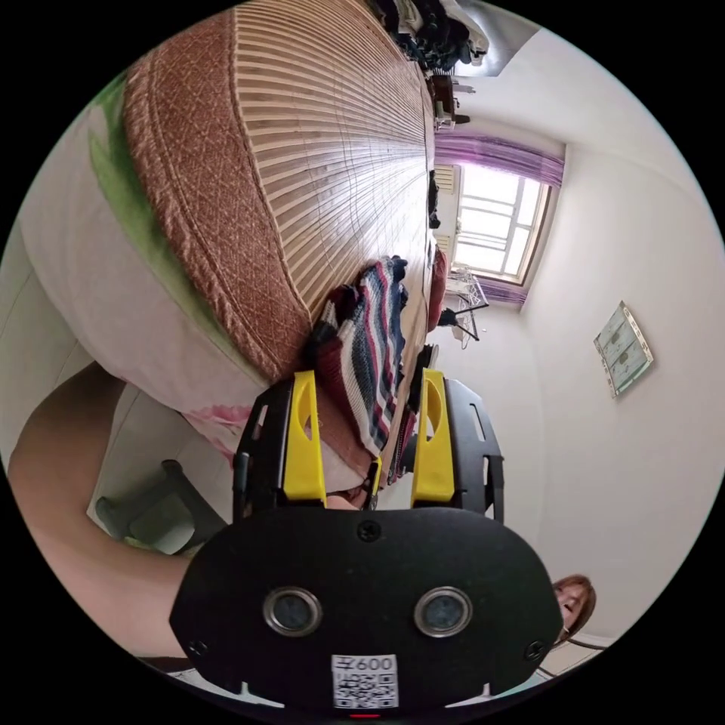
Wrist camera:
How much farther away does the spot at pixel 448,362 sit than the spot at pixel 360,343?
(A) 4.34 m (B) 9.33 m
Answer:
(A) 4.34 m
I want to know how far the spot at pixel 504,283 is from the spot at pixel 528,274.
(A) 1.24 m (B) 0.73 m
Answer:
(B) 0.73 m
Estimate the distance that separates the spot at pixel 534,442 and the spot at pixel 448,362.
(A) 7.53 m (B) 3.66 m (C) 5.25 m (D) 2.55 m
Answer:
(D) 2.55 m
